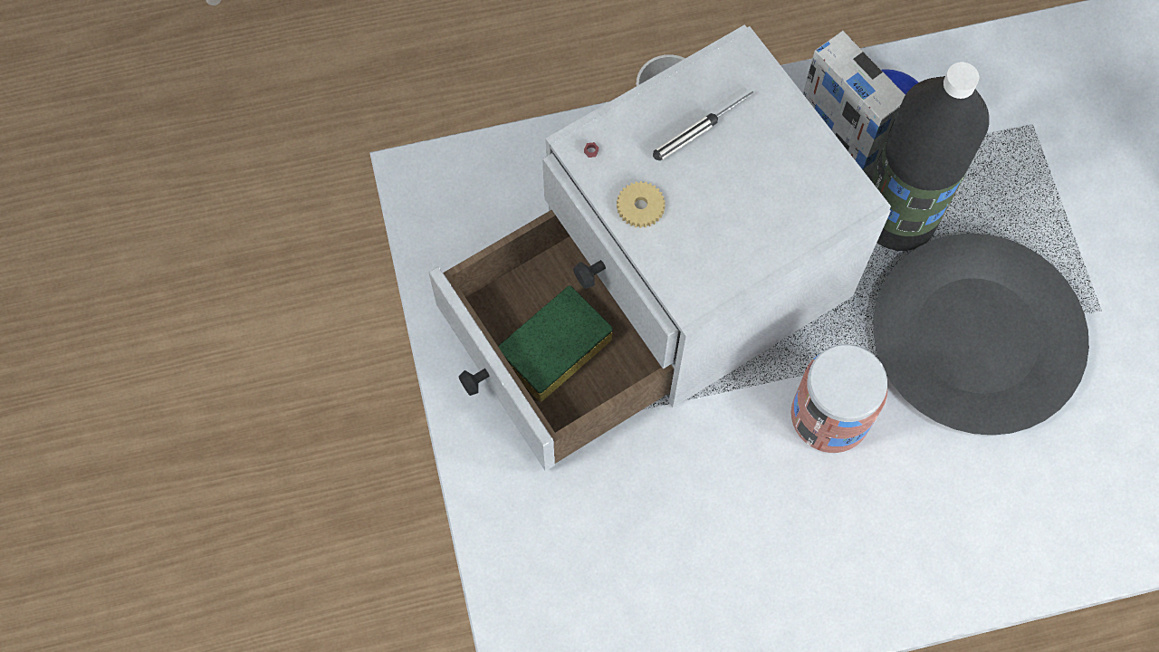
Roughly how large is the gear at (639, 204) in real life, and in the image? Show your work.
Physical span ≈ 4.6 cm
Edge pixels: (617, 204), (665, 204)
Span in pixels = 665 - 617 = 48 px
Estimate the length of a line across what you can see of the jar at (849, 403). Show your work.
Physical span ≈ 8.3 cm
Edge pixels: (801, 379), (877, 417)
Span in pixels = √((877 - 801)² + (417 - 379)²) = 85 px
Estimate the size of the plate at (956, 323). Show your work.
Physical span ≈ 23.1 cm
Edge pixels: (879, 293), (1082, 374)
Span in pixels = √((1082 - 879)² + (374 - 293)²) = 219 px
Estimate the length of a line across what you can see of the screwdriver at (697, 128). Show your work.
Physical span ≈ 12.3 cm
Edge pixels: (654, 157), (753, 92)
Span in pixels = √((753 - 654)² + (157 - 92)²) = 118 px
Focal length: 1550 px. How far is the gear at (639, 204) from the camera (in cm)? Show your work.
Distance from the camera = focal length × physical span / span in pixels = 1550 × 4.6 / 48 = 148.5 cm
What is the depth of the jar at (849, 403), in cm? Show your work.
Distance from the camera = focal length × physical span / span in pixels = 1550 × 8.3 / 85 = 151.4 cm
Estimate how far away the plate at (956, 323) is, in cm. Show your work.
Distance from the camera = focal length × physical span / span in pixels = 1550 × 23.1 / 219 = 163.5 cm
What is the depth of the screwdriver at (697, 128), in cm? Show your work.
Distance from the camera = focal length × physical span / span in pixels = 1550 × 12.3 / 118 = 161.6 cm
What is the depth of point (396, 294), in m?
2.538
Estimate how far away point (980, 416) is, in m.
1.646
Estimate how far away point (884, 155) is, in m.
1.603
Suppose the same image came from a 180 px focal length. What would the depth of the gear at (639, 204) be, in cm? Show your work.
Distance from the camera = focal length × physical span / span in pixels = 180 × 4.6 / 48 = 17.2 cm
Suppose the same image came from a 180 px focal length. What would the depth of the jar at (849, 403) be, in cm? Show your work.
Distance from the camera = focal length × physical span / span in pixels = 180 × 8.3 / 85 = 17.6 cm
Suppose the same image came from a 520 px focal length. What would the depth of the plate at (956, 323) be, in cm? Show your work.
Distance from the camera = focal length × physical span / span in pixels = 520 × 23.1 / 219 = 54.8 cm
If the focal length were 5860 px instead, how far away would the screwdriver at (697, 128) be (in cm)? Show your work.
Distance from the camera = focal length × physical span / span in pixels = 5860 × 12.3 / 118 = 610.8 cm
